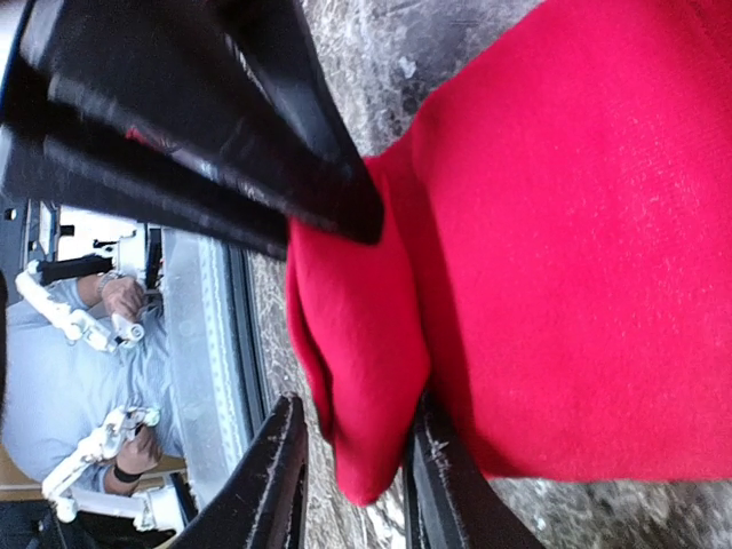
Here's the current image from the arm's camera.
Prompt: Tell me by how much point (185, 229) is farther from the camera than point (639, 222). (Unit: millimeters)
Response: 26 mm

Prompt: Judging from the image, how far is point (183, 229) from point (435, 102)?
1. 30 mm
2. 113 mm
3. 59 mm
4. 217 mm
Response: 3

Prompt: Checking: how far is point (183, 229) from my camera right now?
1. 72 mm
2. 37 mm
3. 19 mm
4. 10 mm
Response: 1

